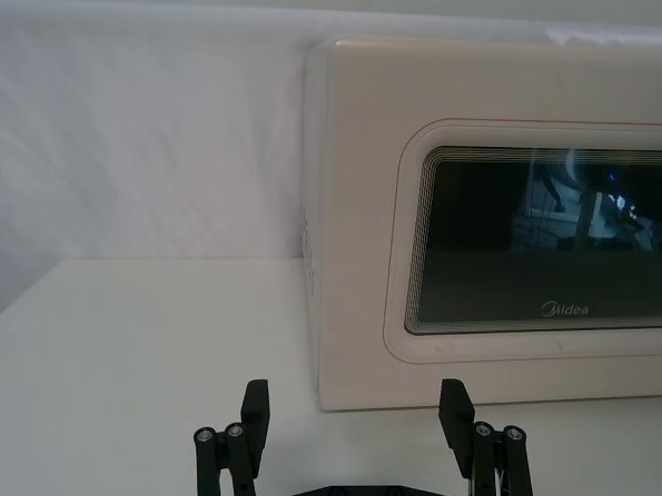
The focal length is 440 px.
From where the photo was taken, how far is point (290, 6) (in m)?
0.523

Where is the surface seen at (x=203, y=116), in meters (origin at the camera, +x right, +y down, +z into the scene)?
(-0.144, -0.148, 0.493)

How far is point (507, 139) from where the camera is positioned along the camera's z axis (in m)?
0.239

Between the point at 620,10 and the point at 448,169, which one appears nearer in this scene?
the point at 448,169

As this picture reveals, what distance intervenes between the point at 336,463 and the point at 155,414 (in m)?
0.131

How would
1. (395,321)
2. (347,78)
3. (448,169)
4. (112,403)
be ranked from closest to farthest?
1. (347,78)
2. (448,169)
3. (395,321)
4. (112,403)

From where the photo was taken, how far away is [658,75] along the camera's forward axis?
0.768 ft

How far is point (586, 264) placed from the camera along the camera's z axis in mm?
285

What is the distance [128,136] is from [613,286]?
19.18 inches

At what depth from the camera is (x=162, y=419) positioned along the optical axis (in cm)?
30.0

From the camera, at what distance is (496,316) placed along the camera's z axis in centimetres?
28.9

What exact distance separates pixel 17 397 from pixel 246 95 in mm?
354

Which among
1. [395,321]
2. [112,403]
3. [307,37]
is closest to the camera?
[395,321]

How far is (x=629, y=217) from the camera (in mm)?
274

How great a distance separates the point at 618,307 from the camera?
30.1 centimetres

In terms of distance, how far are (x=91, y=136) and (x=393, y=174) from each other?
40.2cm

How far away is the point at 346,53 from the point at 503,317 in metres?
0.192

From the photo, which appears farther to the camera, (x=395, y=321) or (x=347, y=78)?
(x=395, y=321)

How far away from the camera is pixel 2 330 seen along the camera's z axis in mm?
394

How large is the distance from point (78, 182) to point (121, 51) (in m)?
0.158

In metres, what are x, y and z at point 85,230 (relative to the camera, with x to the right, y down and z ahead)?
(-0.298, -0.021, 0.532)

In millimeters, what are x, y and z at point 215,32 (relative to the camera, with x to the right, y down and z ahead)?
(-122, -228, 460)
